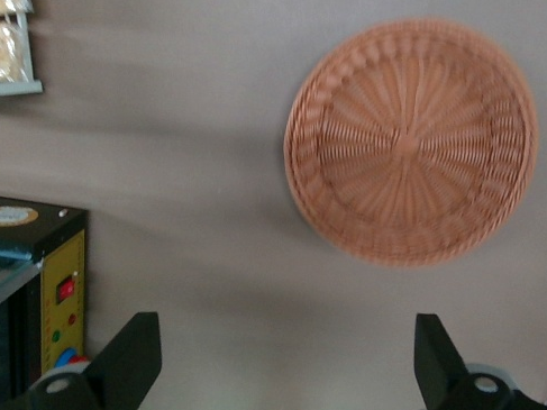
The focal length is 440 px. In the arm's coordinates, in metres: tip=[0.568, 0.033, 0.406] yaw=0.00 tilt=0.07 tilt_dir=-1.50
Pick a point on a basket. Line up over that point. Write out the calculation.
Basket: pixel (410, 140)
Where the gripper would land: (309, 151)
Error right in the picture ≈ 0.127 m
Error up in the picture ≈ 0.009 m
Picture right, in the arm's axes = (cos(yaw), sin(yaw)) = (cos(0.00), sin(0.00)) = (1.000, 0.000)
Picture up, in the arm's axes = (-sin(yaw), cos(yaw)) = (0.000, 1.000)
Move = error right * picture right + error up * picture up = 0.127 * (1.000, 0.000) + 0.009 * (0.000, 1.000) = (0.127, 0.009) m
New position = tip + move = (0.568, 0.033) + (0.127, 0.009) = (0.695, 0.042) m
Distance to move = sqrt(0.127^2 + 0.009^2) = 0.127 m
Lined up already (within 0.02 m)? 0.127 >= 0.02, so no
